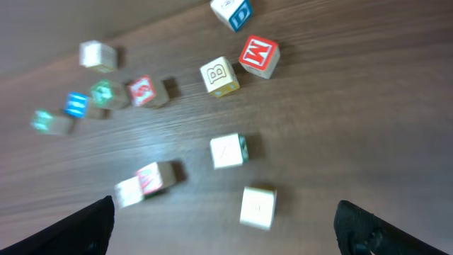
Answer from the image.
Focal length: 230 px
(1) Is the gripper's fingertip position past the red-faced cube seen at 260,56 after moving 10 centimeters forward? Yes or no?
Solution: No.
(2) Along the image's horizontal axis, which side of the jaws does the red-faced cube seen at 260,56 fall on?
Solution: right
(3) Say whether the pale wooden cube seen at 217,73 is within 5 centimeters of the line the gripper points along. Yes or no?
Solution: Yes.
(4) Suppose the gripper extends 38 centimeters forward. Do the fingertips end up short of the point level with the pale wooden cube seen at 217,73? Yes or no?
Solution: No.
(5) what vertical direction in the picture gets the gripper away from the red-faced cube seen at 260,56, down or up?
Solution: down
